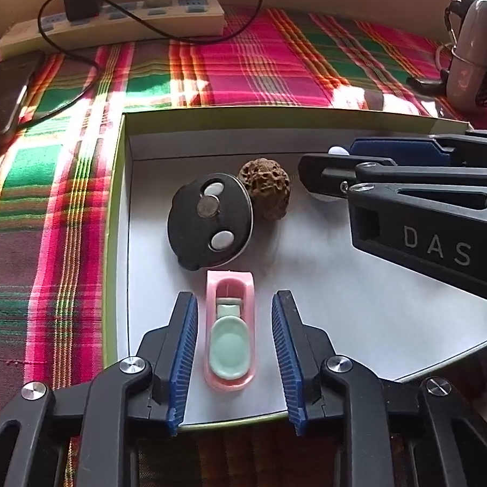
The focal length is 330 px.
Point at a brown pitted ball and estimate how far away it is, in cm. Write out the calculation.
Location: (264, 188)
Edge pixels: (255, 159), (282, 217)
Size in the image = sqrt((282 - 255)**2 + (217 - 159)**2) = 64 px
True size ~ 3.0 cm
Distance from the camera = focal length * true size / size in the image = 330 * 3.0 / 64 = 15.5 cm
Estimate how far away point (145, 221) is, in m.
0.162
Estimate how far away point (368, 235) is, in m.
0.089
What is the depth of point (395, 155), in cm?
14.9
